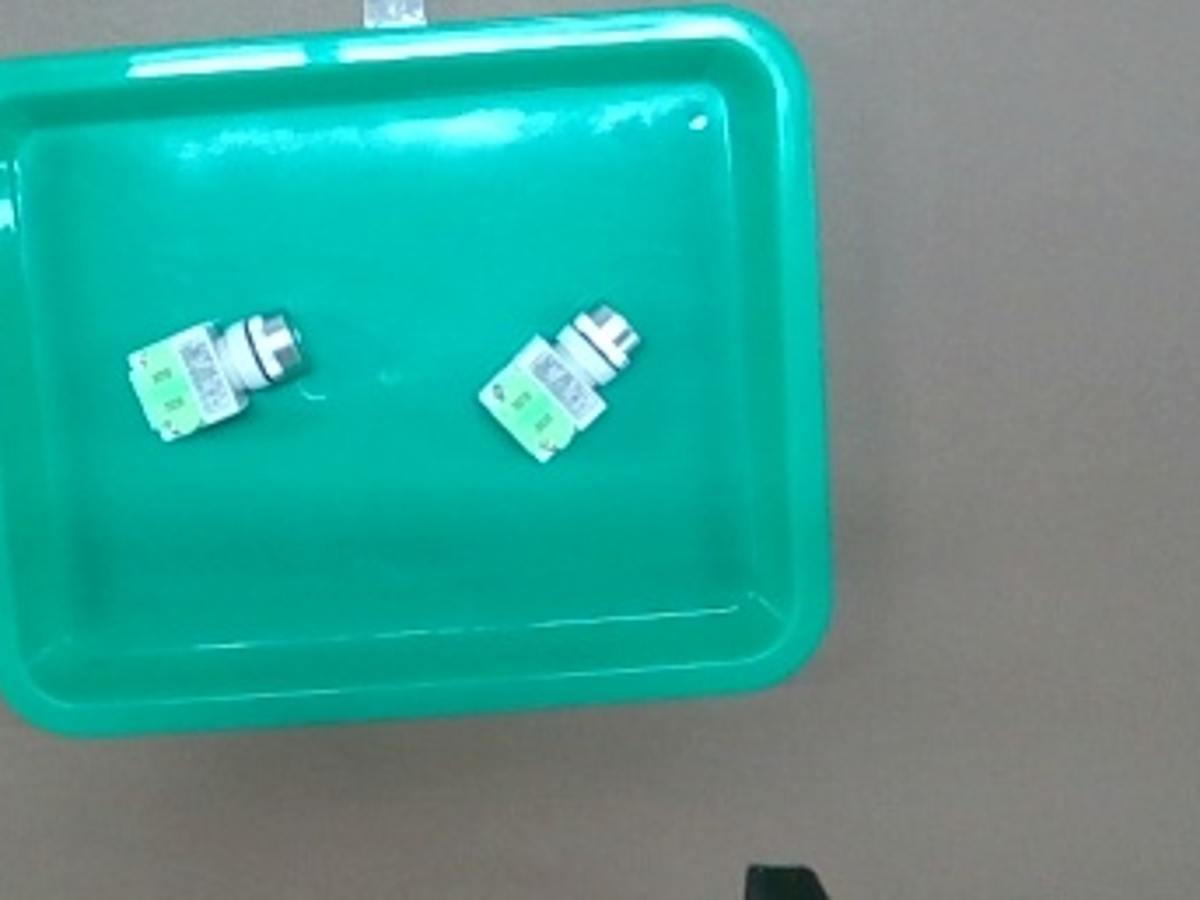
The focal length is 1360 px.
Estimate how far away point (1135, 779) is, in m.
0.57
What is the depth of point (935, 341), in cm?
54.4
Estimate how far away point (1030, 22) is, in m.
0.53
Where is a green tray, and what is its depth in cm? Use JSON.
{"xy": [348, 551], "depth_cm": 55.5}
